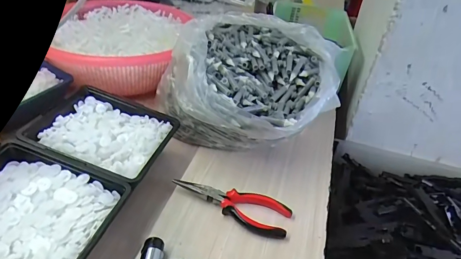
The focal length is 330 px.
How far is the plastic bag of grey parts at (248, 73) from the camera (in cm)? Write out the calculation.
Edge pixels: (159, 82), (340, 82)
Physical span parallel to the image plane ≈ 28.8 cm
Span in pixels = 340 - 159 = 181 px
Distance = focal length · physical span / span in pixels = 330 · 28.8 / 181 = 52.5 cm
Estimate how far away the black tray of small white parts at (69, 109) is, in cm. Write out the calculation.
Edge pixels: (18, 131), (144, 176)
Physical span parallel to the image plane ≈ 18.5 cm
Span in pixels = √((144 - 18)² + (176 - 131)²) = 134 px
Distance = focal length · physical span / span in pixels = 330 · 18.5 / 134 = 45.6 cm
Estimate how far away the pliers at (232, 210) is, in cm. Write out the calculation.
Edge pixels: (173, 179), (286, 235)
Physical span parallel to the image plane ≈ 16.8 cm
Span in pixels = √((286 - 173)² + (235 - 179)²) = 126 px
Distance = focal length · physical span / span in pixels = 330 · 16.8 / 126 = 44.0 cm
